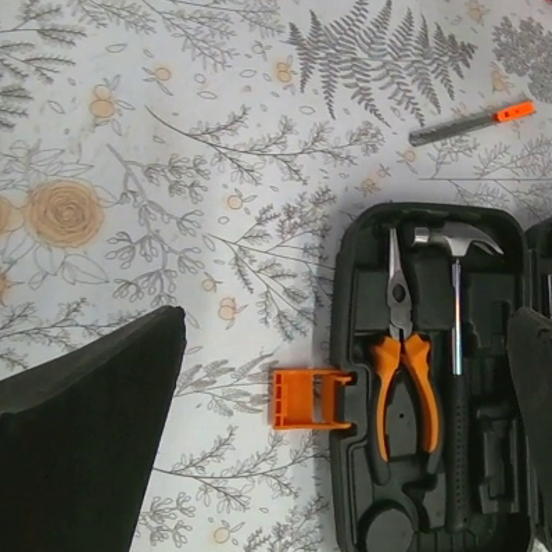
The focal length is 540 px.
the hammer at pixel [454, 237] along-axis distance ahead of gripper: 16.6 centimetres.
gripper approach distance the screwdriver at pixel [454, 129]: 25.3 centimetres.
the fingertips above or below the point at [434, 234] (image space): Below.
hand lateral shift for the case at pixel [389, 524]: Right by 2.4 centimetres.
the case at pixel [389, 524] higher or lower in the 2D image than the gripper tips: Lower.
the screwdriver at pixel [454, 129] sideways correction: Right by 7.8 centimetres.
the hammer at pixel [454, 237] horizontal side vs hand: Right.
